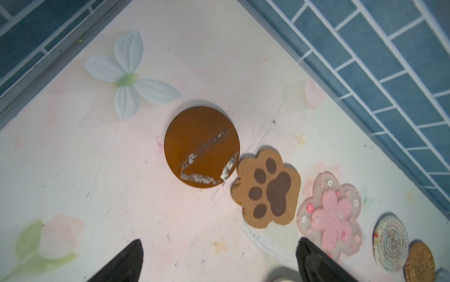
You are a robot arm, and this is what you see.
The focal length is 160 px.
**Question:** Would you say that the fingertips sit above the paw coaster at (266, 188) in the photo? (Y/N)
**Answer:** N

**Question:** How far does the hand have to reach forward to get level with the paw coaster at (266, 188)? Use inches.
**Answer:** ~5.8 inches

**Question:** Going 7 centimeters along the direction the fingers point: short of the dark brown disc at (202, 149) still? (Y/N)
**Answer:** Y

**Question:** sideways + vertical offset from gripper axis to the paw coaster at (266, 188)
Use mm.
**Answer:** right: 80 millimeters / down: 80 millimeters

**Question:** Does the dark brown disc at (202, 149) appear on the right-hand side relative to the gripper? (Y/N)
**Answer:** N

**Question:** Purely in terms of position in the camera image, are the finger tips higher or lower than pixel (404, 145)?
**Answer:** lower

